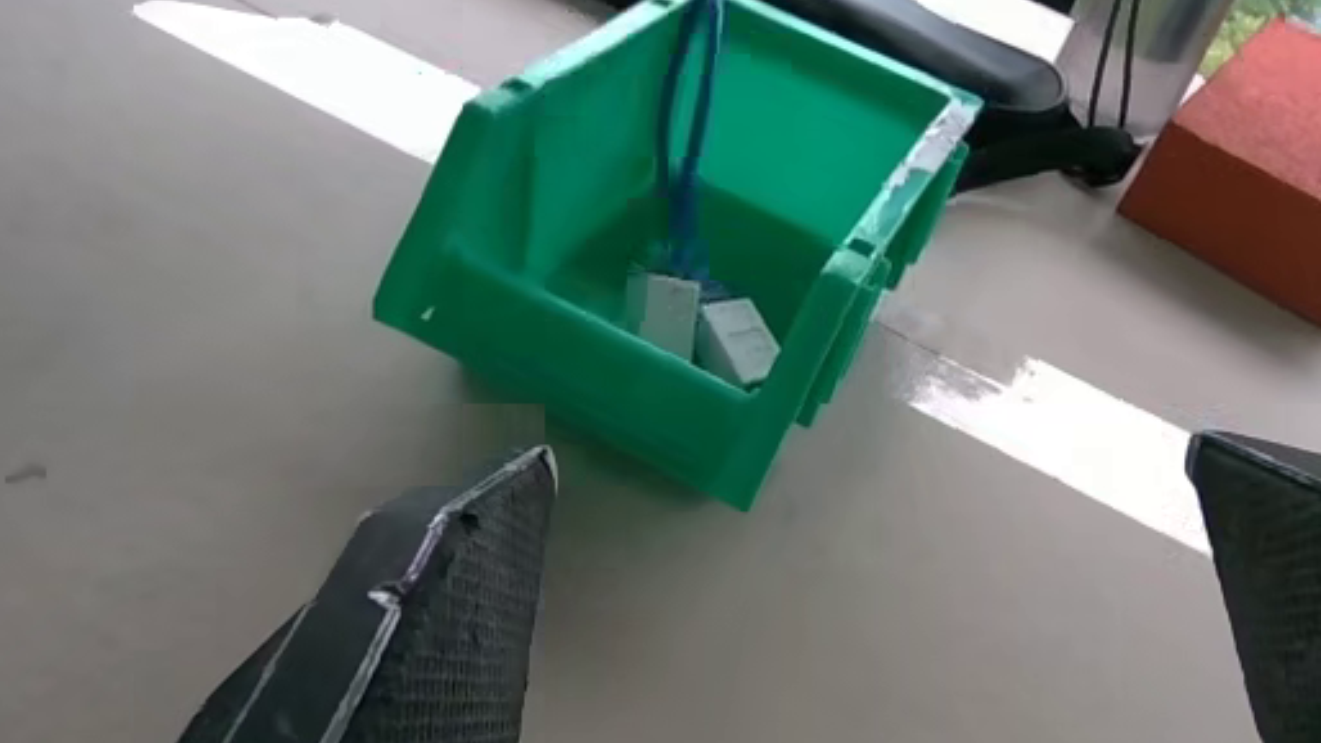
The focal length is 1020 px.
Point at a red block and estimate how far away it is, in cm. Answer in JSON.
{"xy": [1286, 176], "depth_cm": 47.1}
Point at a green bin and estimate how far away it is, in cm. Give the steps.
Position in the image: (530, 142)
Opposite edges: (463, 109), (871, 310)
Size in the image = √((871 - 463)² + (310 - 109)²) = 455 px
True size ≈ 12.7 cm
Depth = focal length × true size / size in the image = 1020 × 12.7 / 455 = 28.5 cm
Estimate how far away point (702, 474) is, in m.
0.267
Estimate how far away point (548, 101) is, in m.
0.284
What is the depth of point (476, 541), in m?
0.083
